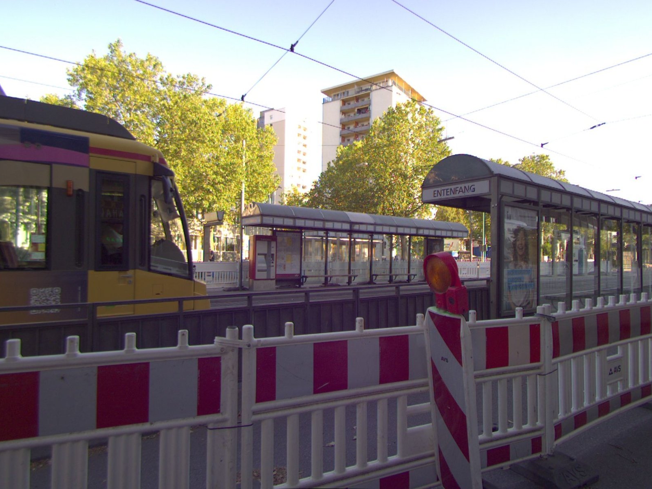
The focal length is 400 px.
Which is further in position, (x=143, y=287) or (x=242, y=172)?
(x=242, y=172)

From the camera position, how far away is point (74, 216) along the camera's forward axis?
16.9 ft

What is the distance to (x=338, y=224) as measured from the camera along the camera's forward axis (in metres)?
15.6

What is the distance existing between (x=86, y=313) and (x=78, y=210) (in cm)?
128

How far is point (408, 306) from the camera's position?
545cm

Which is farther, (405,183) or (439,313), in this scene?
(405,183)

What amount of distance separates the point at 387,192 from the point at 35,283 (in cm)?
3989

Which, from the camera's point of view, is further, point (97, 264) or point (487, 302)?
point (487, 302)

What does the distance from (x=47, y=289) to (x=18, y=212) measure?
93 cm

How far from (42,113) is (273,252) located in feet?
33.7

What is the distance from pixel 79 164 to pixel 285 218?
9158 millimetres

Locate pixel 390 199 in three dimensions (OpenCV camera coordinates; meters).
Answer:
(7.36, -4.87, 45.78)

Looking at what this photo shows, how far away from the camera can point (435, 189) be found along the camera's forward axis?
7.64 meters

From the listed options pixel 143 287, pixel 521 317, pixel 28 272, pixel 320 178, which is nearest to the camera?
pixel 28 272

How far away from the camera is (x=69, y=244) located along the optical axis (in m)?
5.10

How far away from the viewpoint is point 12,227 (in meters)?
4.74

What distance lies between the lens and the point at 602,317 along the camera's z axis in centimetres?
332

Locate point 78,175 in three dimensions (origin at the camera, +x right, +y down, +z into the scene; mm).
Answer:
(-3171, -855, 5157)

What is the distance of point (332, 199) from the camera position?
54.7 m

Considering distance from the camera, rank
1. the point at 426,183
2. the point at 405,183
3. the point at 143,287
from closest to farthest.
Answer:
the point at 143,287 → the point at 426,183 → the point at 405,183

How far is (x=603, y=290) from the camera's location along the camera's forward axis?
3.54 m

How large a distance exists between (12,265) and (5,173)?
104 centimetres

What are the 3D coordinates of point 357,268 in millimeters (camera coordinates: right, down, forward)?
(1485, 1078, 18699)
